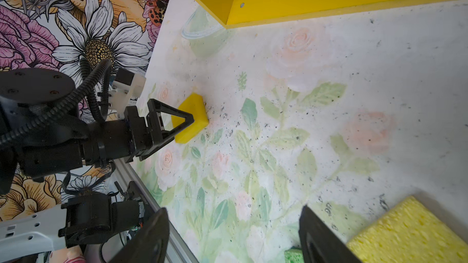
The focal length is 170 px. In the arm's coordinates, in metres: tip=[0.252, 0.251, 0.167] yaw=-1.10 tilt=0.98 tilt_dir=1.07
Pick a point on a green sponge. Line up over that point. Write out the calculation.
Green sponge: pixel (294, 251)
Going straight down, the gripper lands at: (313, 191)
Offset right in the picture ≈ -0.026 m
Offset up in the picture ≈ -0.062 m
Picture right, in the arm's axes = (cos(yaw), sin(yaw)) = (cos(-1.10), sin(-1.10)) = (0.454, -0.891)
Picture up, in the arm's axes = (-sin(yaw), cos(yaw)) = (0.891, 0.454)
Move = offset right * picture right + offset up * picture up = -0.026 * (0.454, -0.891) + (-0.062) * (0.891, 0.454) = (-0.067, -0.005) m
New position = tip + move = (0.252, 0.251) + (-0.067, -0.005) = (0.185, 0.246) m
Length of the move = sqrt((-0.067)^2 + (-0.005)^2) = 0.067 m
Lined up before the move (within 0.02 m)? 0.067 >= 0.02, so no
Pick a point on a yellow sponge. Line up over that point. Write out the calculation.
Yellow sponge: pixel (408, 236)
Going straight down, the gripper lands at: (313, 191)
Offset right in the picture ≈ 0.077 m
Offset up in the picture ≈ -0.028 m
Picture right, in the arm's axes = (cos(yaw), sin(yaw)) = (cos(-1.10), sin(-1.10)) = (0.454, -0.891)
Picture up, in the arm's axes = (-sin(yaw), cos(yaw)) = (0.891, 0.454)
Move = offset right * picture right + offset up * picture up = 0.077 * (0.454, -0.891) + (-0.028) * (0.891, 0.454) = (0.010, -0.081) m
New position = tip + move = (0.252, 0.251) + (0.010, -0.081) = (0.262, 0.170) m
Length of the move = sqrt(0.010^2 + (-0.081)^2) = 0.082 m
Lined up before the move (within 0.02 m)? 0.082 >= 0.02, so no
